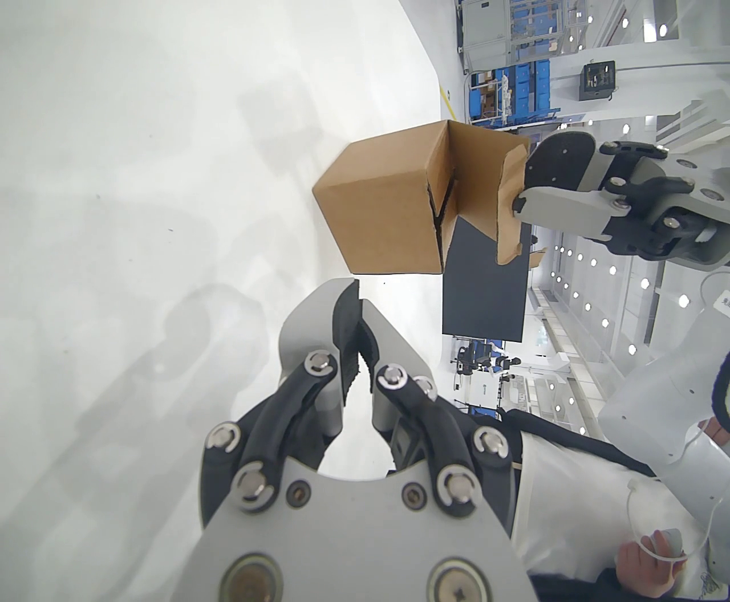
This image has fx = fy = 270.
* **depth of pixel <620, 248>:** 15.1 cm
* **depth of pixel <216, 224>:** 13.1 cm
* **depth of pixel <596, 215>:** 14.6 cm
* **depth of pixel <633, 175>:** 16.5 cm
